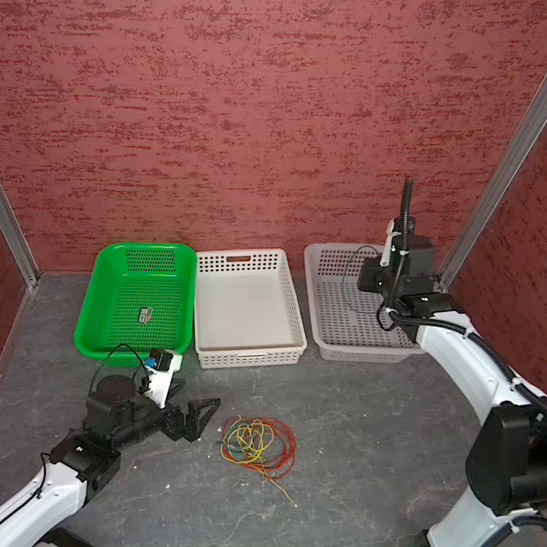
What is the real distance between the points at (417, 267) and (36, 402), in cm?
83.4
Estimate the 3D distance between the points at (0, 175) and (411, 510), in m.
1.17
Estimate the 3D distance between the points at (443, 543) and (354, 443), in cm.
30.1
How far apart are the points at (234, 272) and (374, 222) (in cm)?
39.9
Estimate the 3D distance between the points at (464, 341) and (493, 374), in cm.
6.3
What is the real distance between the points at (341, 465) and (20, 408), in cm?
71.5
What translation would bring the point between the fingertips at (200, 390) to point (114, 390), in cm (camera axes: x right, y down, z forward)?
-11.7, -2.9, -17.0
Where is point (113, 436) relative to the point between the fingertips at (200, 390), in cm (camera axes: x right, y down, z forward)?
-11.9, 3.5, -17.4
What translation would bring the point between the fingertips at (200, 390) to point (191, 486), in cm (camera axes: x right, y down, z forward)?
-2.2, 20.3, 6.8
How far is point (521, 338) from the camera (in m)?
0.98
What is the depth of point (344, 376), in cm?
103.9
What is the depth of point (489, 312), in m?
1.09
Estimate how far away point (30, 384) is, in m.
1.02
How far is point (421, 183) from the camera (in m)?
1.06
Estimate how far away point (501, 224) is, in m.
1.05
